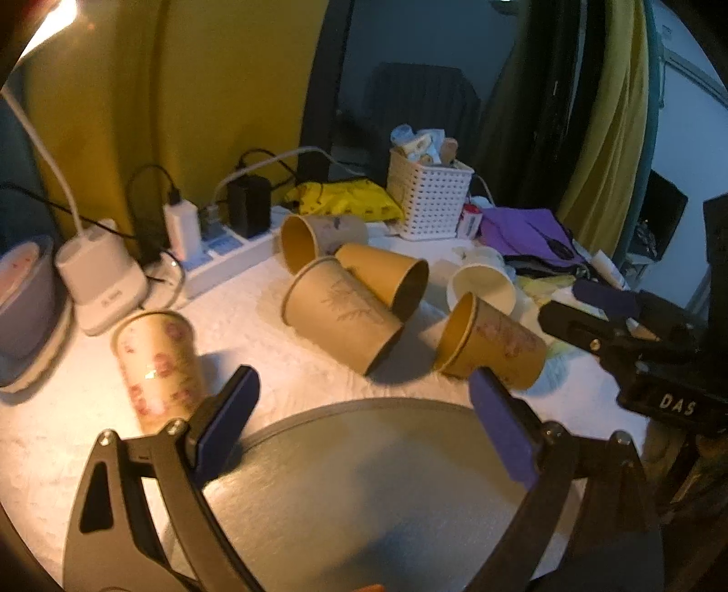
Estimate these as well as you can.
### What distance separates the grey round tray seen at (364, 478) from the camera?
16 cm

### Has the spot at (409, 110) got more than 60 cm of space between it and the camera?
no

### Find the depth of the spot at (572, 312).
11 cm

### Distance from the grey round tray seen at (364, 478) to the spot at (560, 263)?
41 cm

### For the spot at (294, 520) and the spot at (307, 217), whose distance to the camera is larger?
the spot at (307, 217)

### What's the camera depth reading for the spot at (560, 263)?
36 cm

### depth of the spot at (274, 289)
29 cm

